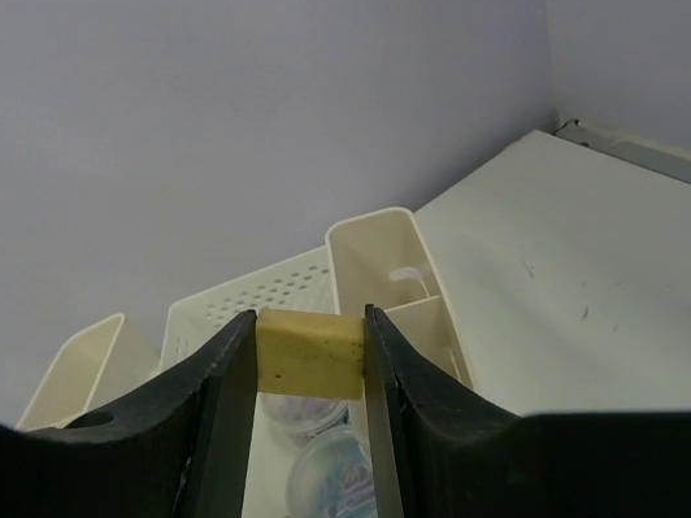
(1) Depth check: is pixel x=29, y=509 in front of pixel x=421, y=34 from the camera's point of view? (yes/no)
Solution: Yes
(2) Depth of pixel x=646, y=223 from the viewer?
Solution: ~36.4 cm
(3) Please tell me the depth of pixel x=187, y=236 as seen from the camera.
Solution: ~39.9 cm
